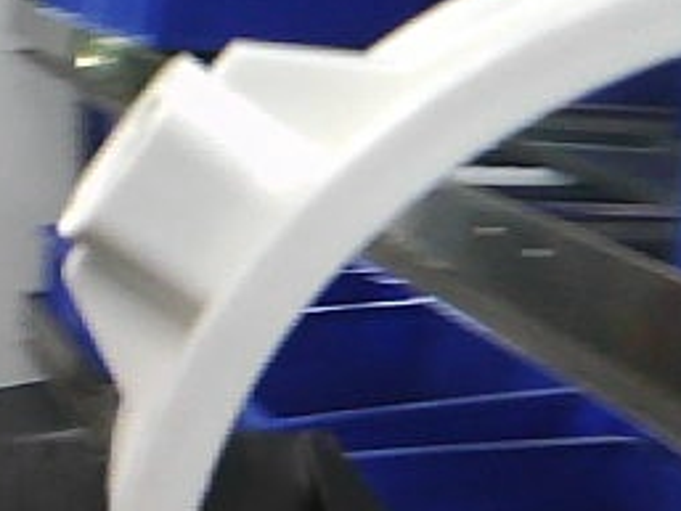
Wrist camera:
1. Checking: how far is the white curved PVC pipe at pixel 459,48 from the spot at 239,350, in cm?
approximately 2.7 centimeters
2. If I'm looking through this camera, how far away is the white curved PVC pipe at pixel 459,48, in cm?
approximately 9.6 centimeters
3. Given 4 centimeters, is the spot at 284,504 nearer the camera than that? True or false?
false
